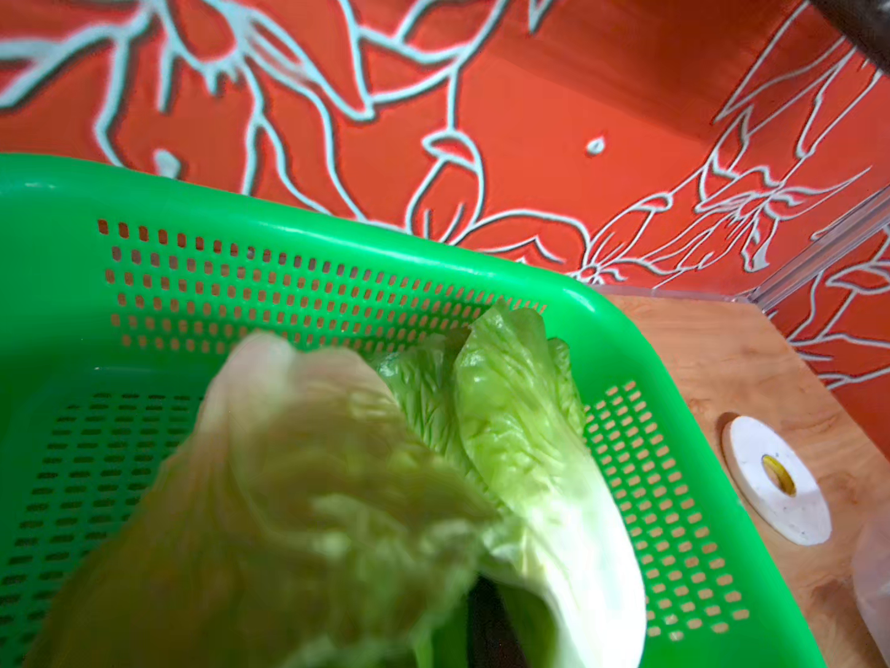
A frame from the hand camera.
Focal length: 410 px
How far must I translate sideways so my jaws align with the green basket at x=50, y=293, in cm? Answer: Left: 16.5 cm
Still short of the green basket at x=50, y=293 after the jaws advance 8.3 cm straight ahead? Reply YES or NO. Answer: YES
